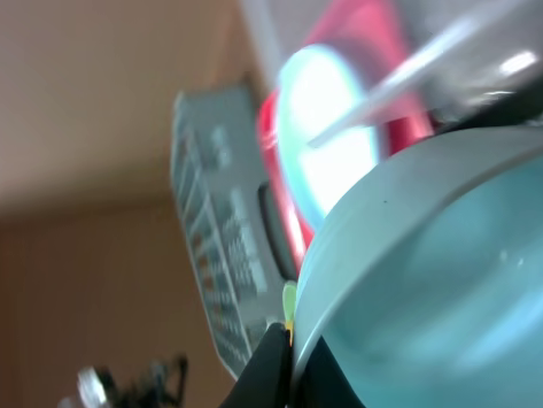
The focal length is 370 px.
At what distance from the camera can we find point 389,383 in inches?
5.29

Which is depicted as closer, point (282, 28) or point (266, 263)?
point (282, 28)

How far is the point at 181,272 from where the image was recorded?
3.776ft

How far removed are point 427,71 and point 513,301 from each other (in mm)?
148

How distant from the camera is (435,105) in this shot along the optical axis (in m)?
0.223

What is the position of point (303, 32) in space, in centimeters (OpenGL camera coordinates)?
(3.3, 17.4, -37.6)

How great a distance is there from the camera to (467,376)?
134mm

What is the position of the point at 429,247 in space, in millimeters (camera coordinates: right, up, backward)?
(59, -16, -135)

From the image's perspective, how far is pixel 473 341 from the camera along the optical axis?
136mm

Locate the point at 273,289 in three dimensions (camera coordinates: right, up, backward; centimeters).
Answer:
(0.4, -12.0, -52.8)

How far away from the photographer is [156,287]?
1.127 meters

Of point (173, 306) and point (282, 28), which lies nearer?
point (282, 28)

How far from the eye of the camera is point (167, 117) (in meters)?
0.897

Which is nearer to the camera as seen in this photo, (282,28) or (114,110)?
(282,28)

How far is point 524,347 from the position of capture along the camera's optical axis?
0.128 metres

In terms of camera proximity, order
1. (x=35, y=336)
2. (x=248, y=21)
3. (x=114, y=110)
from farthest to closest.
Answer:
(x=35, y=336) → (x=114, y=110) → (x=248, y=21)

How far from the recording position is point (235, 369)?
0.819m

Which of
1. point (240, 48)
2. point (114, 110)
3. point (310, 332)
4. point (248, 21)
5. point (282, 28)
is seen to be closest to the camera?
point (310, 332)

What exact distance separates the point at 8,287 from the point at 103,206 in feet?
1.072

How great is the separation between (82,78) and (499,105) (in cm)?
68.5

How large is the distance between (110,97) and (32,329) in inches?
28.19

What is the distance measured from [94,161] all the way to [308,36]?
0.810 meters

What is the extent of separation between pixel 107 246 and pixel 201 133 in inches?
29.05
